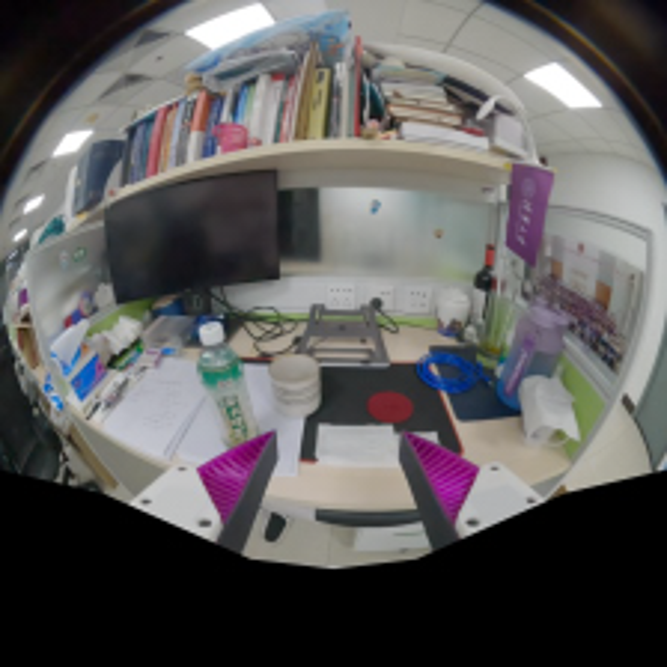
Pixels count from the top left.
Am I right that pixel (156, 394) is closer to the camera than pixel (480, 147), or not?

no

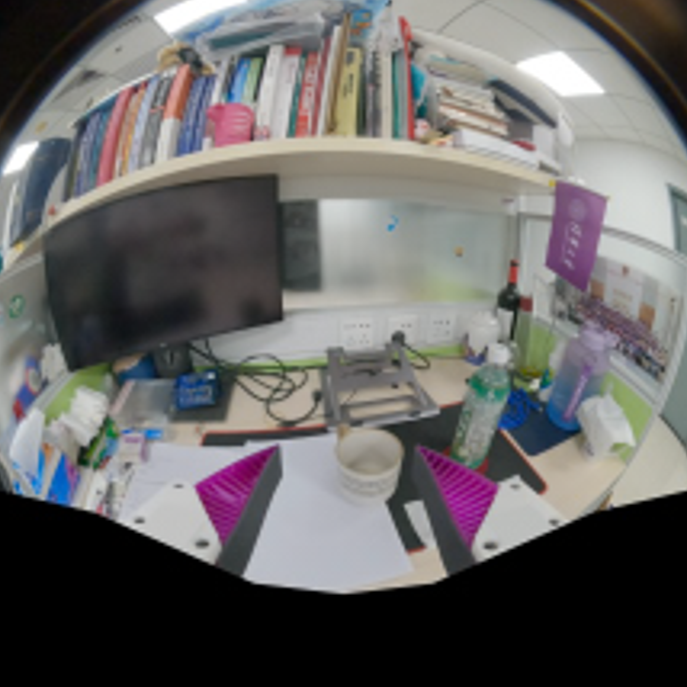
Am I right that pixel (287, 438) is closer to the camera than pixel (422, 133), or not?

no

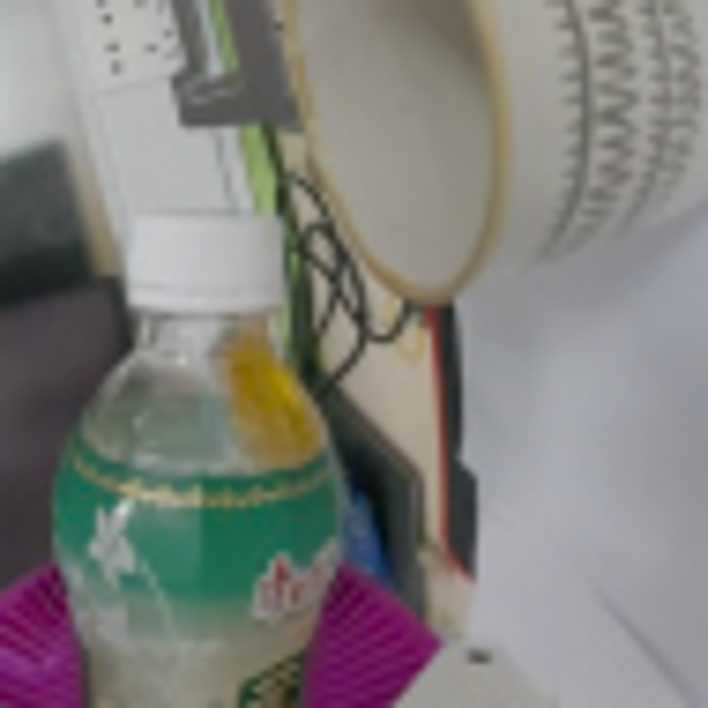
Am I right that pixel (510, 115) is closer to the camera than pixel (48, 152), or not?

yes

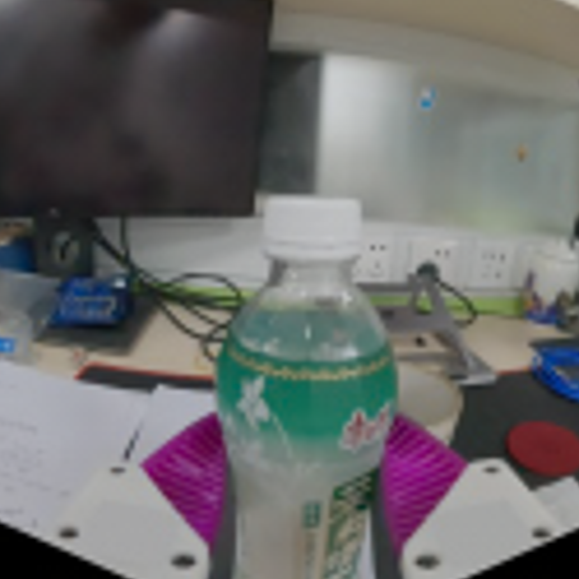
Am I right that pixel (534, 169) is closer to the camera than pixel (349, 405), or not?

no

